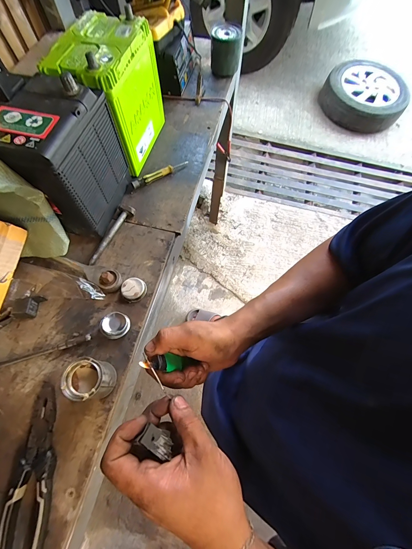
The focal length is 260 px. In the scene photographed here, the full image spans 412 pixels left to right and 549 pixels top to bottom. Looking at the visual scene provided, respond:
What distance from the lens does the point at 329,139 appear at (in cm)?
190.8

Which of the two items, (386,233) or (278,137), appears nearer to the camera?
(386,233)

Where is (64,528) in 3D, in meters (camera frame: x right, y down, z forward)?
(-0.182, 0.327, 0.330)

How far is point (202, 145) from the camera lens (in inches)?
24.30

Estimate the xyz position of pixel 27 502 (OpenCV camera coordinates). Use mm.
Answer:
(-236, 302, 339)

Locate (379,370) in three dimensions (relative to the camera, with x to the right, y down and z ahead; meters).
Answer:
(0.137, 0.075, 0.202)

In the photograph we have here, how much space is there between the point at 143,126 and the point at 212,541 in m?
0.643

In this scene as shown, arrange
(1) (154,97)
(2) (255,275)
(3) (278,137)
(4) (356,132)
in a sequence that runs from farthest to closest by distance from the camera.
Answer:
1. (4) (356,132)
2. (3) (278,137)
3. (2) (255,275)
4. (1) (154,97)

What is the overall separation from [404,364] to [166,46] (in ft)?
2.547

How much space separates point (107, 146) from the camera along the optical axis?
44.4cm

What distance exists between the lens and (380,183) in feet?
5.850

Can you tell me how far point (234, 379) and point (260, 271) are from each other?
42.09 inches

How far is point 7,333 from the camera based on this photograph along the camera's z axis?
434mm

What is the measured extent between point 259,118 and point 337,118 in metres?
0.670

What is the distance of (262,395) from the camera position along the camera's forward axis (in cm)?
35.3

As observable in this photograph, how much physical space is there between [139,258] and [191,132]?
0.372 meters

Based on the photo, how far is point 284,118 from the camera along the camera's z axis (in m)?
1.937

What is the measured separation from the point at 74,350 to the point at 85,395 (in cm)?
10.6

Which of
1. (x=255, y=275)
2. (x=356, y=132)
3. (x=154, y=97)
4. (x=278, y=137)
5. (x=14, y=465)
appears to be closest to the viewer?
(x=14, y=465)

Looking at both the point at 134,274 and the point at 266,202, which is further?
the point at 266,202

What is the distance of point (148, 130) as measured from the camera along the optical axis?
0.575 meters

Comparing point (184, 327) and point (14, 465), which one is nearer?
point (184, 327)

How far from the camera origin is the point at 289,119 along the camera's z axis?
6.387 ft
